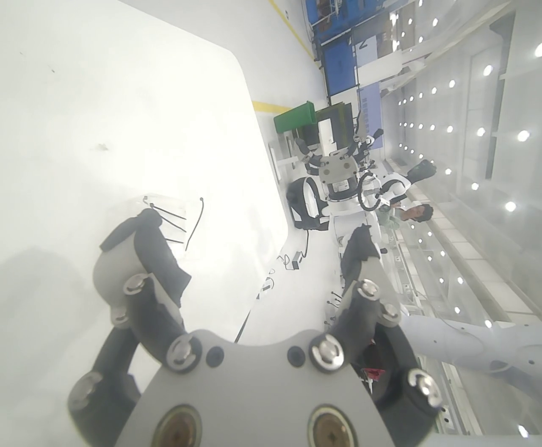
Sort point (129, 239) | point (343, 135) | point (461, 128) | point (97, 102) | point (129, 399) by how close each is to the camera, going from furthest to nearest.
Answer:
point (461, 128)
point (343, 135)
point (97, 102)
point (129, 239)
point (129, 399)

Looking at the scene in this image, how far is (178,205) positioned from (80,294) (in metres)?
0.17

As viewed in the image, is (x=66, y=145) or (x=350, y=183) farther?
(x=350, y=183)

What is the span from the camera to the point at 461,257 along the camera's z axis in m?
5.45

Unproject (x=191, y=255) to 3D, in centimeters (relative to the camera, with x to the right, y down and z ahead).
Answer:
(-12.3, 6.0, 33.3)

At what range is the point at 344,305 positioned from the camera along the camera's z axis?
79 mm

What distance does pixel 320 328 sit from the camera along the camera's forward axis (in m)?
3.36

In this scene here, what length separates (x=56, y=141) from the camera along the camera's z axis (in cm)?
20.1

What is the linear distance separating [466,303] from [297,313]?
560.3 centimetres

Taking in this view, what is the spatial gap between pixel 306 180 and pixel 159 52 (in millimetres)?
2262

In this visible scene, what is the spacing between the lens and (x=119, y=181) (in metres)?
0.25

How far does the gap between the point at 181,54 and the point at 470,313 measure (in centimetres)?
763.8

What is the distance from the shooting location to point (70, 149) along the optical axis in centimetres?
20.9

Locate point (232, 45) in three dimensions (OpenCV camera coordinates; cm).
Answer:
(-27.5, -173.6, 185.7)

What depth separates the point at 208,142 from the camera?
40.2cm

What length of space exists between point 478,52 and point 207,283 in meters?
8.51

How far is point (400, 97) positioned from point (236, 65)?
885.8 centimetres

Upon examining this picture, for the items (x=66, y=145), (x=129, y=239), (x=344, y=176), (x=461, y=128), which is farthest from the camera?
(x=461, y=128)

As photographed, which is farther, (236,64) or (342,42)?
(342,42)

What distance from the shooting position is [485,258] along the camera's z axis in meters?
5.25

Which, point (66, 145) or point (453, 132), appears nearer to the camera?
point (66, 145)

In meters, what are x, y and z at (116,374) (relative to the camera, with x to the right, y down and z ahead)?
(-0.052, 0.055, 0.069)

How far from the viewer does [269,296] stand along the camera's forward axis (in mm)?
1951
